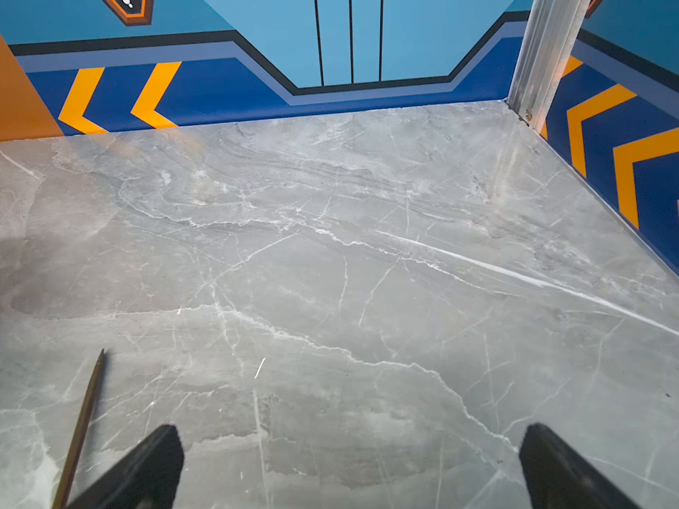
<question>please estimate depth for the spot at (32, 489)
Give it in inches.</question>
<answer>~6.5 in</answer>
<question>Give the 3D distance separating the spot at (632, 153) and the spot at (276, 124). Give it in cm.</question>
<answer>~36.9 cm</answer>
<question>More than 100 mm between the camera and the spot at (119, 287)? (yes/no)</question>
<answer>yes</answer>
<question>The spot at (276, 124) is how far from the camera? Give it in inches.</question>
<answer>~15.2 in</answer>
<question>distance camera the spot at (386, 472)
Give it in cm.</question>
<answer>~16.0 cm</answer>
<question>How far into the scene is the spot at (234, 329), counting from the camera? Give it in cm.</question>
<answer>~21.6 cm</answer>
